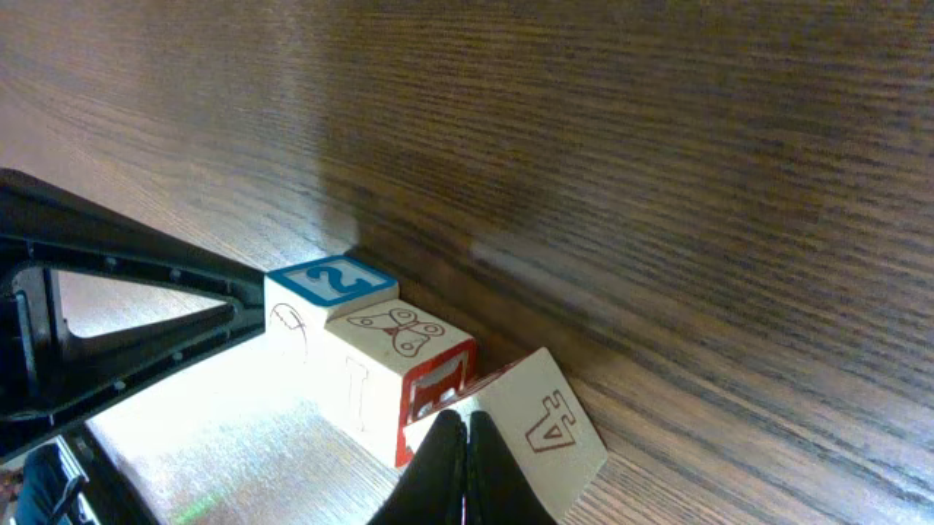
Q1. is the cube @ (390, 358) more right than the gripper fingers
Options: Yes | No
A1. No

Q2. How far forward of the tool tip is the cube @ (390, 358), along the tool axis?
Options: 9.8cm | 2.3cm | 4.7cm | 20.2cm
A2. 2.3cm

